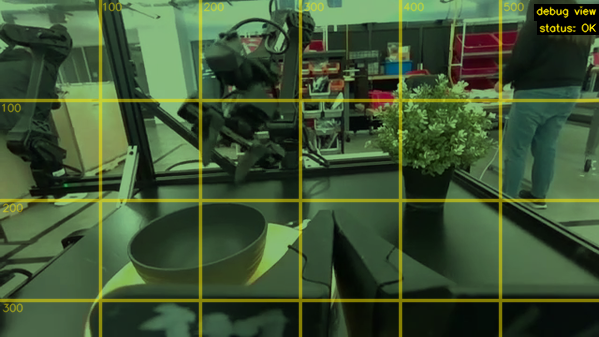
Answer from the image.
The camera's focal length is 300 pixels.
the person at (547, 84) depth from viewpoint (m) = 1.79
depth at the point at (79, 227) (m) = 2.44
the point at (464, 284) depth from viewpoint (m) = 0.35
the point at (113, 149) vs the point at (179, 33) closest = point at (113, 149)
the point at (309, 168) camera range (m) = 0.73
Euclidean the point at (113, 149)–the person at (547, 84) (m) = 4.15
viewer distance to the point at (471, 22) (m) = 3.68
